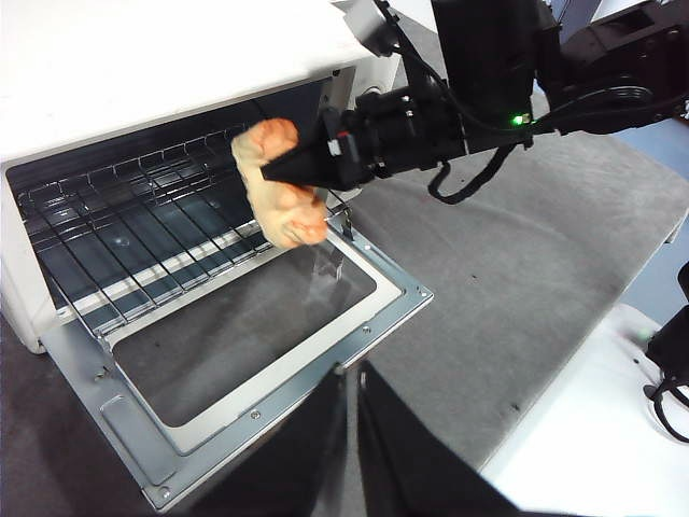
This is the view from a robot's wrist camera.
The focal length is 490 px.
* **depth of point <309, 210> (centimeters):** 38
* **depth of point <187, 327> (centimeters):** 44
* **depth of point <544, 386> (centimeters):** 48
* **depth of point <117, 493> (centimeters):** 34
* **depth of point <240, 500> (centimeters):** 7
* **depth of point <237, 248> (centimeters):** 48
